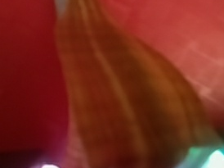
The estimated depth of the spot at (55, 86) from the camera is 6.8 centimeters.
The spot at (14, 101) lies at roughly 6.8 centimeters from the camera.
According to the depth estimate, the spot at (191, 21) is 6.7 centimeters from the camera.
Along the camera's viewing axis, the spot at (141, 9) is 6.7 centimeters out.
